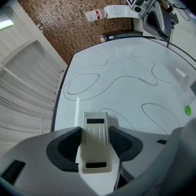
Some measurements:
Along the viewing direction, how far away is the eraser at (95, 142)?
a: 4.9 cm
b: 9.6 cm
Answer: b
Please report the distance between the lens and pixel (57, 135).
a: 3.5 cm
b: 6.1 cm
Answer: b
How far is pixel (46, 120) from me, looking through this camera?
a: 108.2 cm
b: 69.7 cm
c: 44.9 cm
Answer: a
